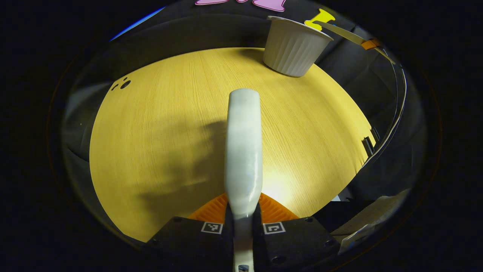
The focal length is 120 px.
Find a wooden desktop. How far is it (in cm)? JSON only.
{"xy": [158, 124], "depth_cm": 21.7}
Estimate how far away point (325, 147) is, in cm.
25.1
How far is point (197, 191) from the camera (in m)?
0.179
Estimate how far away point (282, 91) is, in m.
0.305
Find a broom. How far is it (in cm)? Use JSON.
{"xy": [243, 151], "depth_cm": 10.5}
